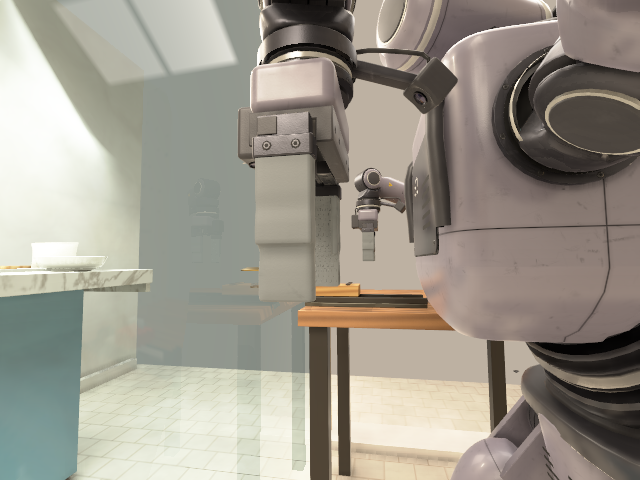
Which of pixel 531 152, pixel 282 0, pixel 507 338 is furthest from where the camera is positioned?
pixel 507 338

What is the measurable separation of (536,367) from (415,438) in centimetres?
128.6

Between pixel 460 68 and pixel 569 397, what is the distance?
398mm

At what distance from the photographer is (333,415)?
190.8 centimetres

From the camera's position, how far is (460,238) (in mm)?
290

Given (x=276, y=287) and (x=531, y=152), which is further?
(x=531, y=152)

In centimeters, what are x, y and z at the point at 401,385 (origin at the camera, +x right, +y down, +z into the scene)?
(59.4, 106.1, 235.6)

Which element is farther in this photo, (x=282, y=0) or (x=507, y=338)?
(x=507, y=338)

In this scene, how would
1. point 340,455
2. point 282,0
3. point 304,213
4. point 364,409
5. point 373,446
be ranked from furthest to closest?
1. point 364,409
2. point 373,446
3. point 340,455
4. point 282,0
5. point 304,213

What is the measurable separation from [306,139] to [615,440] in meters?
0.418

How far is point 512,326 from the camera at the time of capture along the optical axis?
302mm

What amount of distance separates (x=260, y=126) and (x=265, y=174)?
0.99 inches

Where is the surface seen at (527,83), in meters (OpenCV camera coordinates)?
(0.172, -0.130, 0.268)

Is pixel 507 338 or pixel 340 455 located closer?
pixel 507 338

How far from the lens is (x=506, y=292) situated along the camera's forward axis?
27.4cm

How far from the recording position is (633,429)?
32.2cm

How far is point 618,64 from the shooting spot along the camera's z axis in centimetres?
14.8

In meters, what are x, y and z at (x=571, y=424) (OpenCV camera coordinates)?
(0.280, 0.205, 0.360)

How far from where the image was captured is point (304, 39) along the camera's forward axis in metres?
0.193

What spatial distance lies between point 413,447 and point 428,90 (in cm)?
169.1

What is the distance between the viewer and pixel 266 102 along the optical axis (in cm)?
18.1

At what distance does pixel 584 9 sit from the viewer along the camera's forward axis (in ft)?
0.463

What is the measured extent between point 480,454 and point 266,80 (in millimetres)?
648
